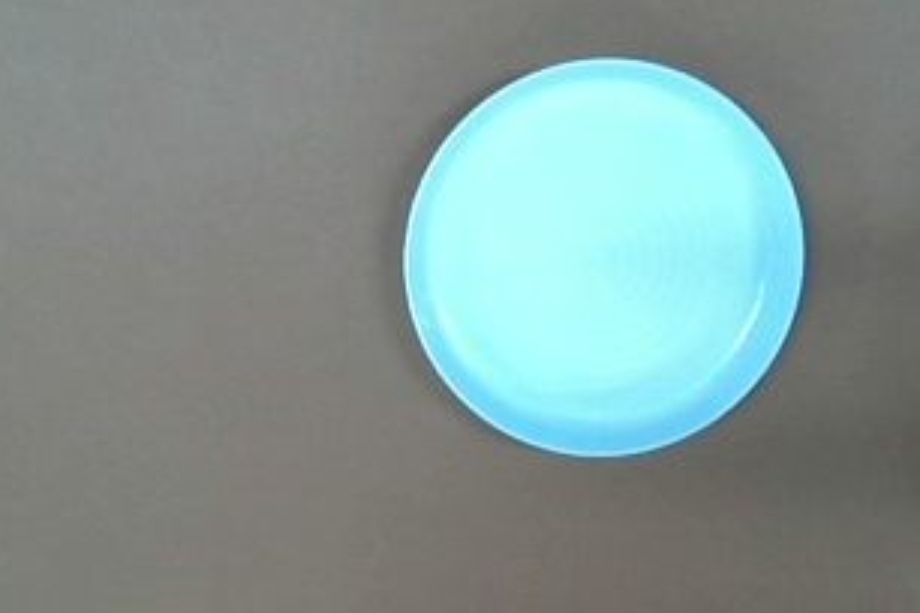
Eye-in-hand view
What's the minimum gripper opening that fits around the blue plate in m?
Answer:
0.185m wide.
